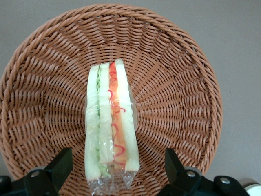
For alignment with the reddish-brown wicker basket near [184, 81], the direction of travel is right.
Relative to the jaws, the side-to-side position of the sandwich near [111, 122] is 0.8 centimeters left.
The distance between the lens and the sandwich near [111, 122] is 15.4 centimeters.
